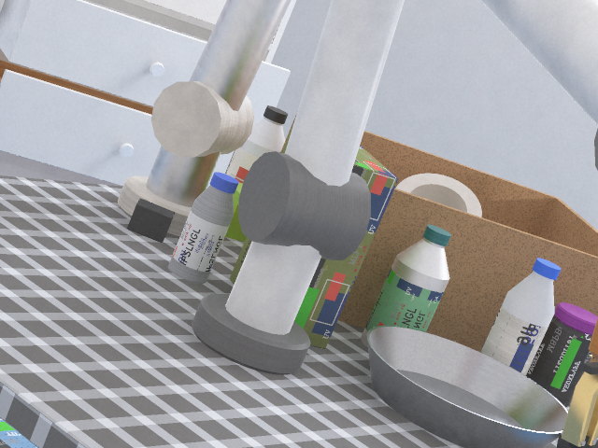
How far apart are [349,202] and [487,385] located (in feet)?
1.12

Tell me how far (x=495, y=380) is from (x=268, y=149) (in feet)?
1.59

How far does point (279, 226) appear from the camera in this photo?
1.77m

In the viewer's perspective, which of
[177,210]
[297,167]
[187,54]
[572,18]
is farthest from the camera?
[187,54]

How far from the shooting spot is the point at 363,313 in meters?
2.10

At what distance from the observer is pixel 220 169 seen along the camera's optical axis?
354.1cm

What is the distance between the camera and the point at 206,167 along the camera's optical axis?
7.097 feet

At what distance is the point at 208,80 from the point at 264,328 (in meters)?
0.42

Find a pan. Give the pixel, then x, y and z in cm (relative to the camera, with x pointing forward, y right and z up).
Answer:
[462,387], at (202.1, 18.5, -18.5)

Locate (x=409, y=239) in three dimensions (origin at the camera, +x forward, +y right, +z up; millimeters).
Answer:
(2086, 129, -18)

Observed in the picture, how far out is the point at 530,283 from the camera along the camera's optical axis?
6.675ft

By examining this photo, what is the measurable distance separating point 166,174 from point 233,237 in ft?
0.48

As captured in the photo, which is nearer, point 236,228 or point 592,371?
point 592,371

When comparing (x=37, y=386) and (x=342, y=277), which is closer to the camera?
(x=37, y=386)

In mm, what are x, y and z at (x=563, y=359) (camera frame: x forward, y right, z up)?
(2086, 309, -158)

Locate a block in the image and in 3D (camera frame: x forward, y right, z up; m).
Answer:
[150,220], at (2.104, -0.174, 0.004)

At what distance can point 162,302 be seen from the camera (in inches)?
74.64

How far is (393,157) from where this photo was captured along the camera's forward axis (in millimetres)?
2366

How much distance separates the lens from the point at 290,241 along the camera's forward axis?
5.872ft
